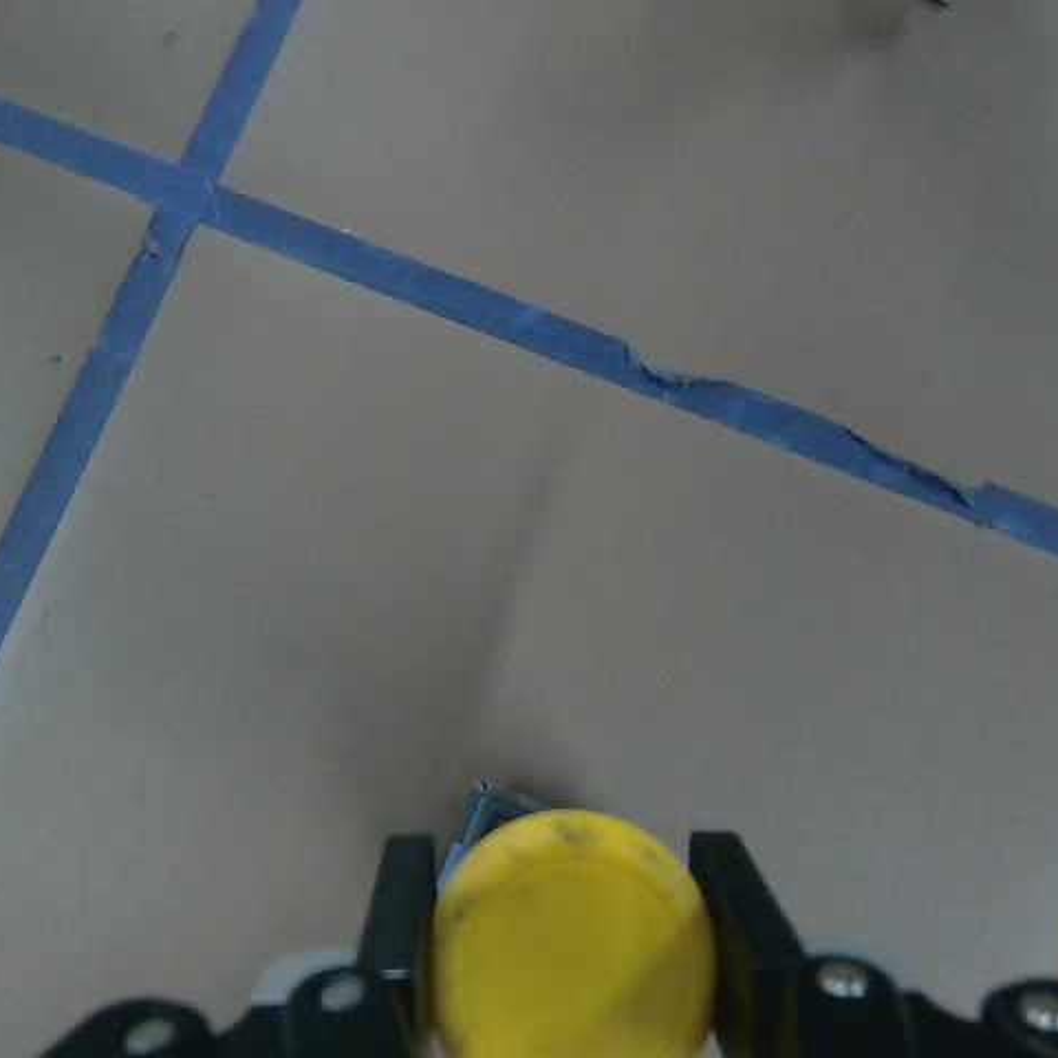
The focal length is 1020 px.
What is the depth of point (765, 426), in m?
0.225
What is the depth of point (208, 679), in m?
0.217
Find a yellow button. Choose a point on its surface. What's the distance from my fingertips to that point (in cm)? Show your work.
Where the fingertips would meet: pixel (561, 900), depth ≈ 16.0 cm
Yellow button: pixel (571, 937), depth ≈ 13.5 cm
Forward = object depth − fingertip depth = 13.5 − 16.0 = -2.5 cm
Right of the fingertips ≈ 0.0 cm
Down from the fingertips ≈ -0.4 cm
Total distance = √(forward² + right² + down²) = √((-2.5)² + 0.0² + (-0.4)²) = 2.5 cm
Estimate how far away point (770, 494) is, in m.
0.224
